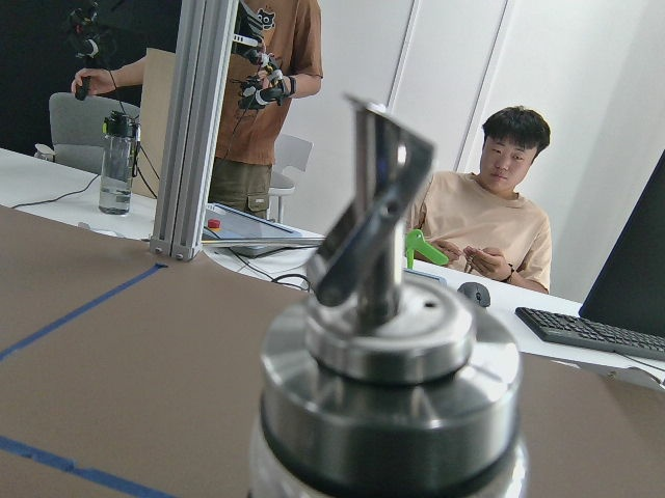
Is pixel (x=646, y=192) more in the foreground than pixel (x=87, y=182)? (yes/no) Yes
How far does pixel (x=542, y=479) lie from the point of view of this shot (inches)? 16.3in
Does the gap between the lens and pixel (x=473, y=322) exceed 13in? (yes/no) No
